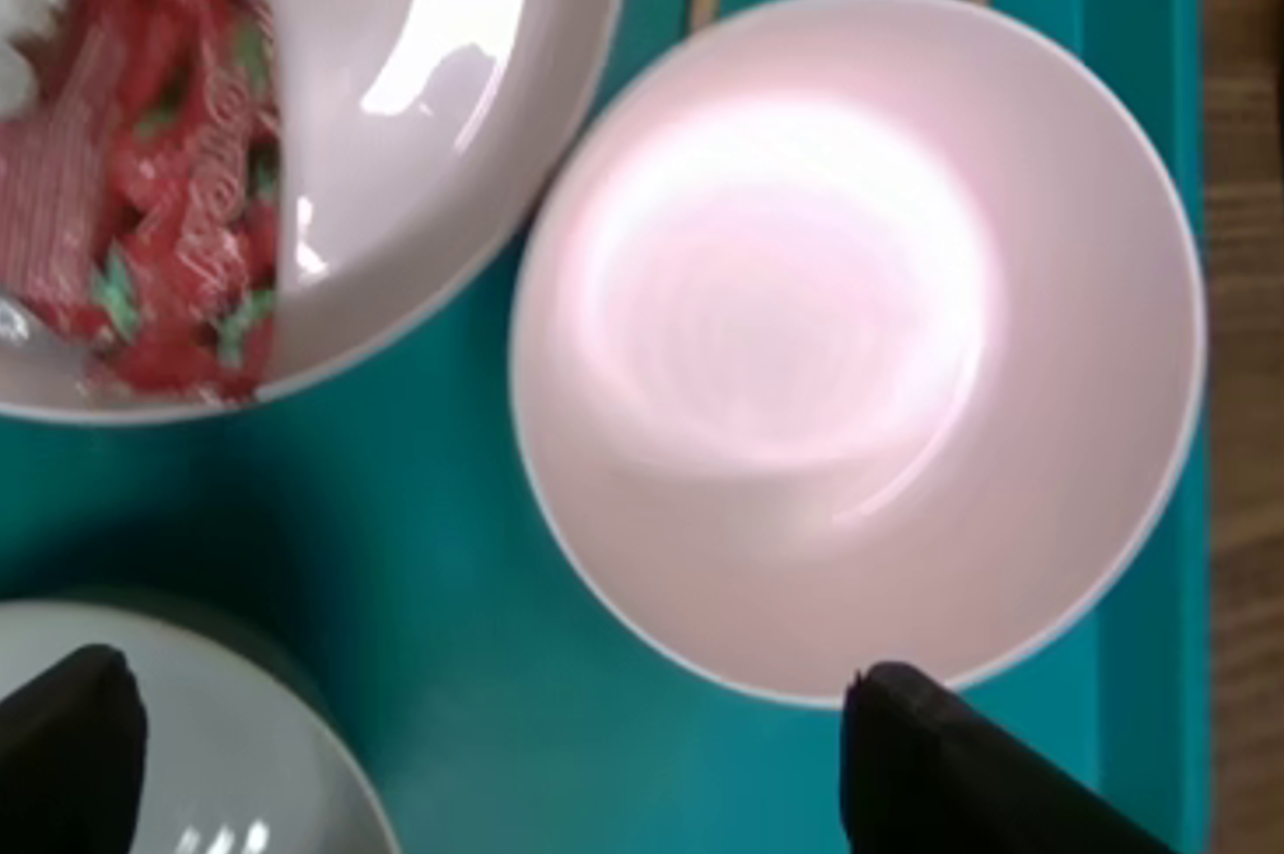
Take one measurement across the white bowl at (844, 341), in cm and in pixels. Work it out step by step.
Real size ≈ 11.9 cm
Edge pixels: (512, 346), (1205, 346)
Size in the image = 1205 − 512 = 693 px
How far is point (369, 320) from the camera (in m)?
0.22
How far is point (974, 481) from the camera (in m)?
0.22
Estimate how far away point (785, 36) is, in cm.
18.7
